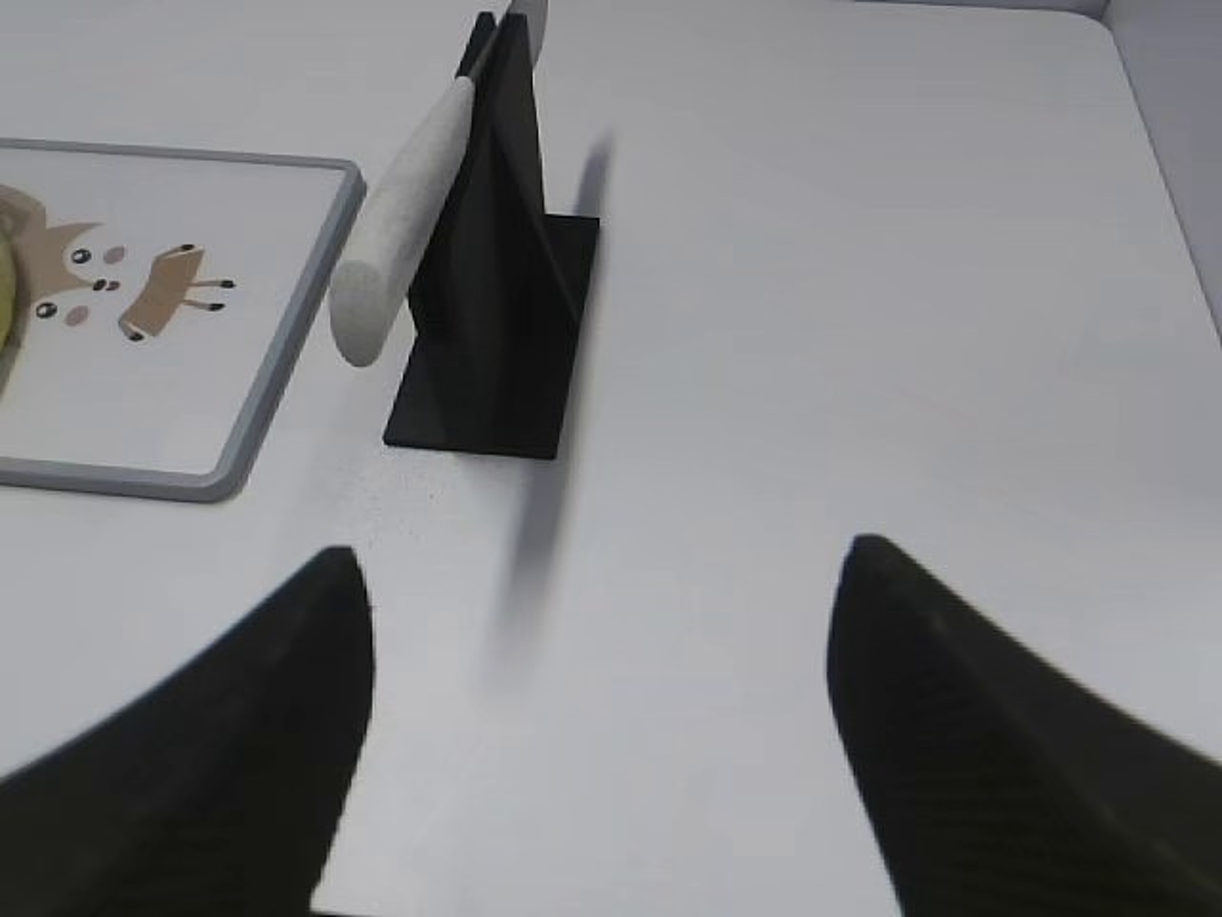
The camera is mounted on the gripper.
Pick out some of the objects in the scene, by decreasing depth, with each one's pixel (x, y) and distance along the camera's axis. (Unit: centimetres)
white tray: [172, 297], 46.3 cm
yellow round object: [8, 277], 45.3 cm
black stand: [497, 298], 39.9 cm
white baguette-shaped object: [384, 251], 27.7 cm

